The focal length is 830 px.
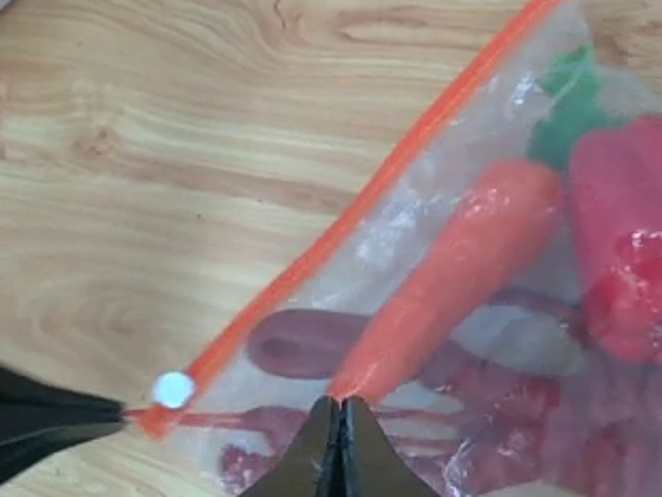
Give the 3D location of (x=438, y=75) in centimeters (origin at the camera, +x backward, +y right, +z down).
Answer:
(-41.9, 5.4, -8.6)

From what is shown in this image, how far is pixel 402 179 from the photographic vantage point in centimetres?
38.2

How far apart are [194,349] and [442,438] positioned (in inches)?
6.65

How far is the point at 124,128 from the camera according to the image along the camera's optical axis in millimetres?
491

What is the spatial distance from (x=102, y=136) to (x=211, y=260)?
0.11 meters

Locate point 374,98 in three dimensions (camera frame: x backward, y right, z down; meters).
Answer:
(-0.431, 0.023, -0.077)

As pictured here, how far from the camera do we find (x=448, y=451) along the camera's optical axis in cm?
33.3

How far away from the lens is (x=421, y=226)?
0.38m

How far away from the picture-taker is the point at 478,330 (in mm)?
340

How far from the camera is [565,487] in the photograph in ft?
1.09

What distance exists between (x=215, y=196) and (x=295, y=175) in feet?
0.16

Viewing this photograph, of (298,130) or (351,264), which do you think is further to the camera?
(298,130)

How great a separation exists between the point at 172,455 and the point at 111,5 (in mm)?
271

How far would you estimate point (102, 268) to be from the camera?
1.583 ft

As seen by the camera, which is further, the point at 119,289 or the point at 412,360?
the point at 119,289

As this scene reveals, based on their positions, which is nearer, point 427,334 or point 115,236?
point 427,334

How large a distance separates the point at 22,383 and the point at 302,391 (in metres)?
0.11

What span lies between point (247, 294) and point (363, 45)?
0.14 metres

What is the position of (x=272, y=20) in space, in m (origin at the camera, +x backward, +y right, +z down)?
(-0.462, -0.032, -0.125)

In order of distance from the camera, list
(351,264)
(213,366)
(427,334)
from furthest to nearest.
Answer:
(351,264)
(213,366)
(427,334)

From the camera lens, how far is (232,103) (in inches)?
18.29

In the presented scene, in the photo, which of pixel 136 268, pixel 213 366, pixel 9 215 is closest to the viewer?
pixel 213 366

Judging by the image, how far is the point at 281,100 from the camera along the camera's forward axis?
45.2cm
